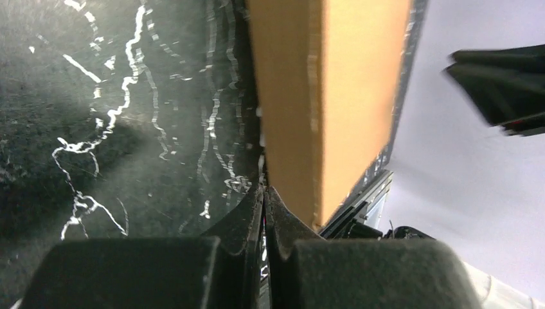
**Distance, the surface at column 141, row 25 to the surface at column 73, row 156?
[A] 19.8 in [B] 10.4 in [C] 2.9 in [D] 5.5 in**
[C] 2.9 in

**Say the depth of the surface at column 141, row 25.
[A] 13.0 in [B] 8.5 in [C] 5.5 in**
[C] 5.5 in

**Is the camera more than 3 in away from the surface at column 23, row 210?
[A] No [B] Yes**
[B] Yes

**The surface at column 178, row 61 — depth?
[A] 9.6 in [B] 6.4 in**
[B] 6.4 in

